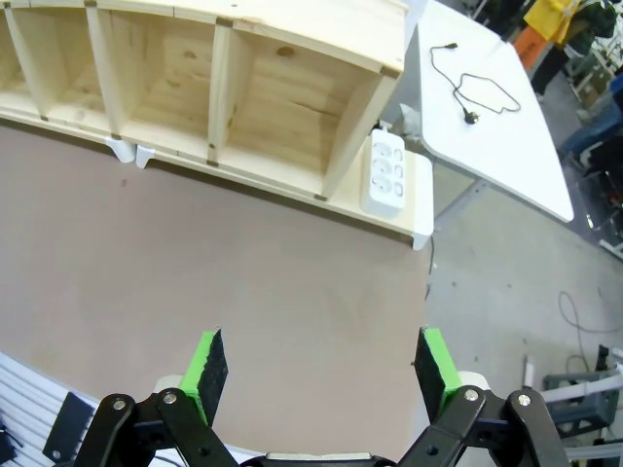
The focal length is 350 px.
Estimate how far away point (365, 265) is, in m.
0.624
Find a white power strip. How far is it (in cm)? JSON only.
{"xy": [384, 187], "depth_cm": 59.6}
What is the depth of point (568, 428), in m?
1.473
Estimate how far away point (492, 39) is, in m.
1.398
